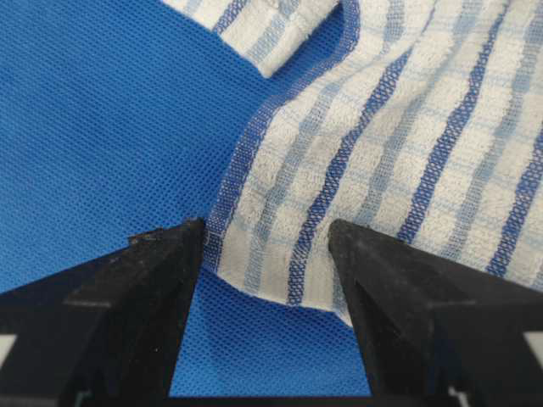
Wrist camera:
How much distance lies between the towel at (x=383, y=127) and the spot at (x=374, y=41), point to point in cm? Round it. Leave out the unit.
2
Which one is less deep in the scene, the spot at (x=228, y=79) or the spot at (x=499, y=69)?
spot at (x=499, y=69)
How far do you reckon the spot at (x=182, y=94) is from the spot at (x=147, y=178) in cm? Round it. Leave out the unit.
3
